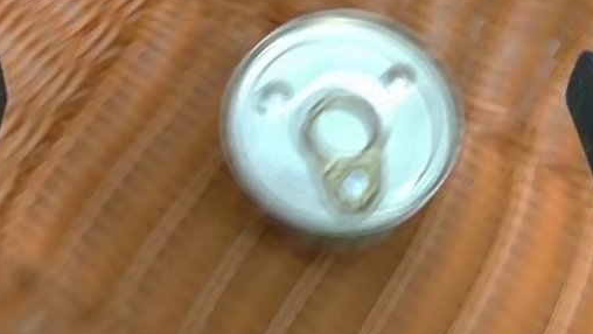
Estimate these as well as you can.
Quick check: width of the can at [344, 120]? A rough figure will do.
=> approx. 0.07 meters
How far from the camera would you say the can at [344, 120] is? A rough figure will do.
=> approx. 0.23 meters
